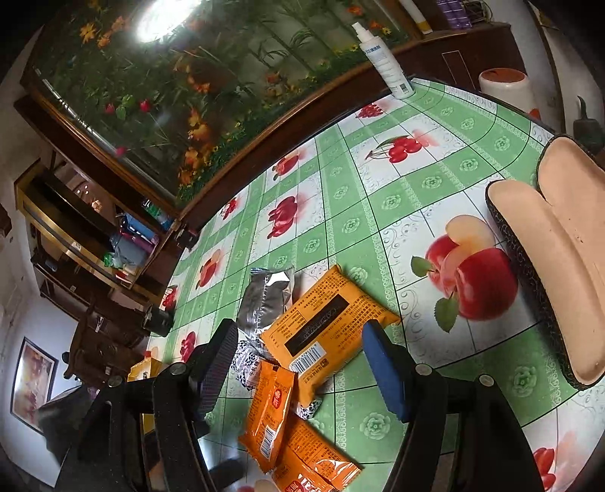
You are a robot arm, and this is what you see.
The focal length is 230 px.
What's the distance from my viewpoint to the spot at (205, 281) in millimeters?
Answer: around 440 millimeters
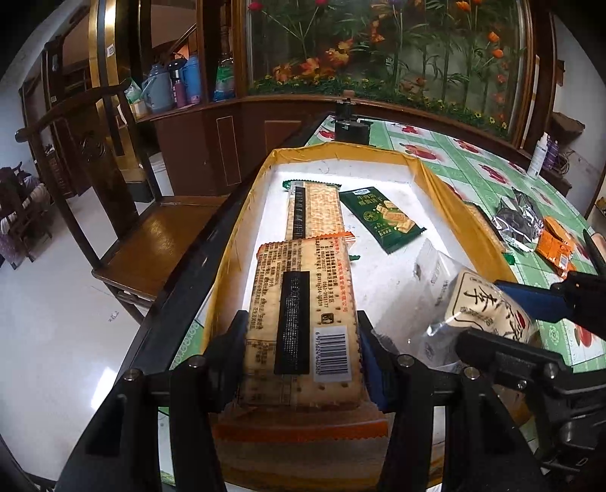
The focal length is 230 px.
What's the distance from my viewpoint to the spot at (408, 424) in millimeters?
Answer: around 47 millimeters
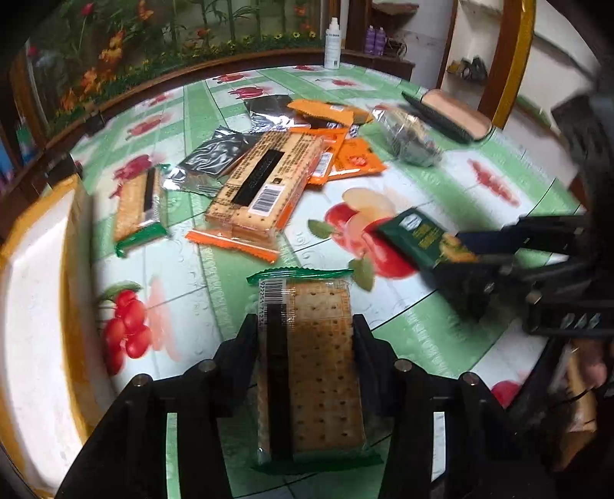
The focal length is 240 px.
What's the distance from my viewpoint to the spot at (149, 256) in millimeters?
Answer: around 153 millimeters
